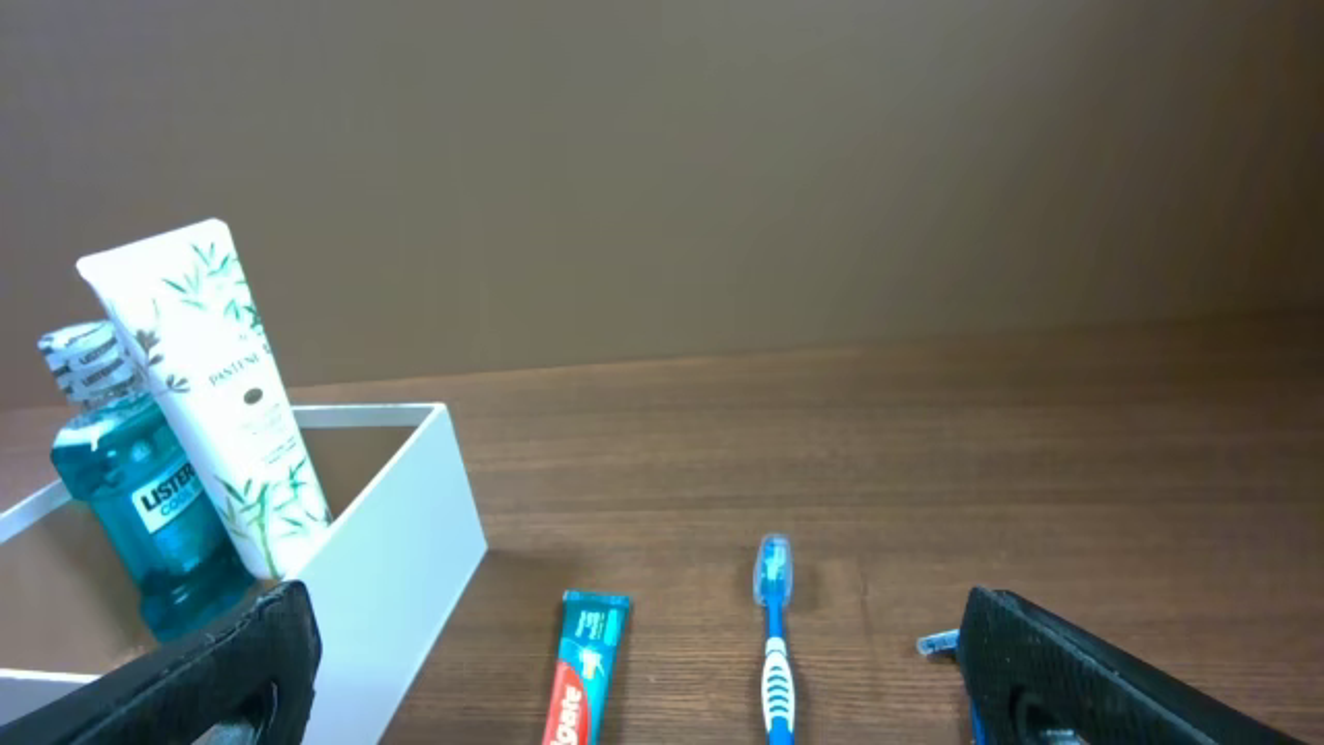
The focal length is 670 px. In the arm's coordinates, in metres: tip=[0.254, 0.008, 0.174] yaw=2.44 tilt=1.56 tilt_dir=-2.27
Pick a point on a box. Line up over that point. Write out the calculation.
Box: at (394, 565)
Going straight down, the gripper lands: below the image
Error right in the image ~ -0.136 m
Error up in the image ~ 0.169 m
Image right, in the arm's axes = (cos(yaw), sin(yaw)) = (cos(2.44), sin(2.44)) = (-0.764, 0.645)
Image up, in the arm's axes = (-sin(yaw), cos(yaw)) = (-0.645, -0.764)
Move = error right * image right + error up * image up = -0.136 * (-0.764, 0.645) + 0.169 * (-0.645, -0.764) = (-0.005, -0.217) m
Goal = tip + move = (0.254, 0.008) + (-0.005, -0.217) = (0.249, -0.209) m
Distance to move = sqrt((-0.005)**2 + (-0.217)**2) = 0.217 m
Lined up before moving (within 0.02 m)? 0.217 >= 0.02, so no
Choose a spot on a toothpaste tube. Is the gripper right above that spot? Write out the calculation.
Toothpaste tube: at (594, 611)
Going straight down, the gripper lands: below the image
Error right in the image ~ -0.051 m
Error up in the image ~ 0.182 m
Image right, in the arm's axes = (cos(yaw), sin(yaw)) = (cos(2.44), sin(2.44)) = (-0.764, 0.645)
Image up, in the arm's axes = (-sin(yaw), cos(yaw)) = (-0.645, -0.764)
Move = error right * image right + error up * image up = -0.051 * (-0.764, 0.645) + 0.182 * (-0.645, -0.764) = (-0.078, -0.172) m
Goal = tip + move = (0.254, 0.008) + (-0.078, -0.172) = (0.176, -0.164) m
Distance to move = sqrt((-0.078)**2 + (-0.172)**2) = 0.189 m
Lined up (within 0.02 m)? 0.189 >= 0.02, so no
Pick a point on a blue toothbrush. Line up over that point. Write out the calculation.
Blue toothbrush: at (774, 549)
Going straight down, the gripper lands: below the image
Error right in the image ~ 0.042 m
Error up in the image ~ 0.203 m
Image right, in the arm's axes = (cos(yaw), sin(yaw)) = (cos(2.44), sin(2.44)) = (-0.764, 0.645)
Image up, in the arm's axes = (-sin(yaw), cos(yaw)) = (-0.645, -0.764)
Move = error right * image right + error up * image up = 0.042 * (-0.764, 0.645) + 0.203 * (-0.645, -0.764) = (-0.163, -0.128) m
Goal = tip + move = (0.254, 0.008) + (-0.163, -0.128) = (0.091, -0.120) m
Distance to move = sqrt((-0.163)**2 + (-0.128)**2) = 0.207 m
Lined up before moving (within 0.02 m)? 0.207 >= 0.02, so no
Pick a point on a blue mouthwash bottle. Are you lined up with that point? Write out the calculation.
Blue mouthwash bottle: at (116, 454)
Going straight down, the gripper lands: below the image
Error right in the image ~ -0.265 m
Error up in the image ~ 0.195 m
Image right, in the arm's axes = (cos(yaw), sin(yaw)) = (cos(2.44), sin(2.44)) = (-0.764, 0.645)
Image up, in the arm's axes = (-sin(yaw), cos(yaw)) = (-0.645, -0.764)
Move = error right * image right + error up * image up = -0.265 * (-0.764, 0.645) + 0.195 * (-0.645, -0.764) = (0.077, -0.320) m
Goal = tip + move = (0.254, 0.008) + (0.077, -0.320) = (0.331, -0.312) m
Distance to move = sqrt(0.077**2 + (-0.320)**2) = 0.329 m
Lined up (within 0.02 m)? 0.329 >= 0.02, so no
